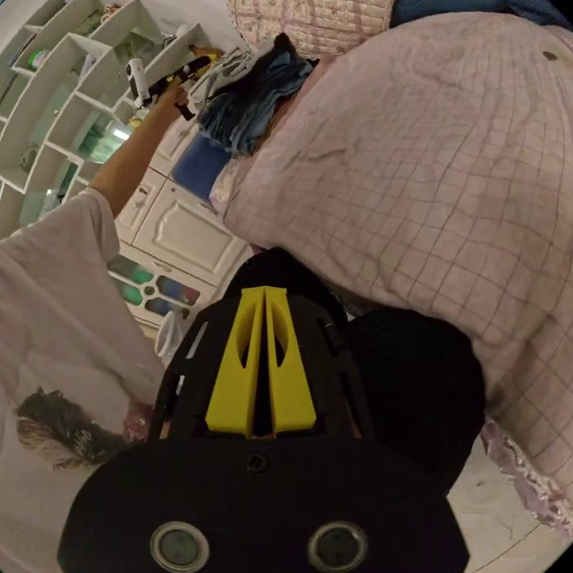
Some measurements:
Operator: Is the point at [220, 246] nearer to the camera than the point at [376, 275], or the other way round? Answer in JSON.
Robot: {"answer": "point at [376, 275]"}
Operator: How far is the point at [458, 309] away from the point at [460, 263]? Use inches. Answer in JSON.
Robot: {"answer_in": 1.8}
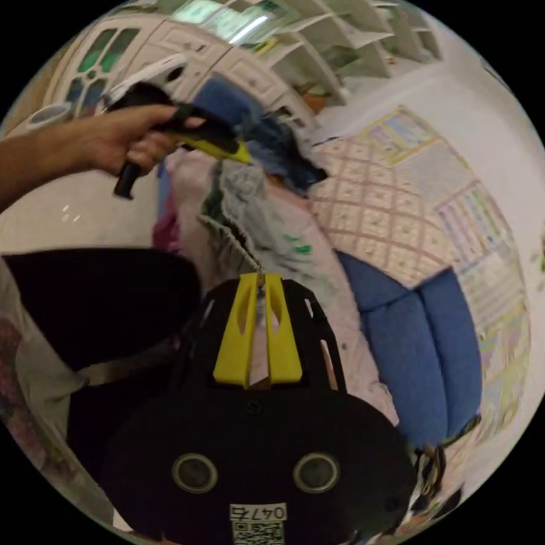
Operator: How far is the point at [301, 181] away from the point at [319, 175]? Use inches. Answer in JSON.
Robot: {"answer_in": 6.7}
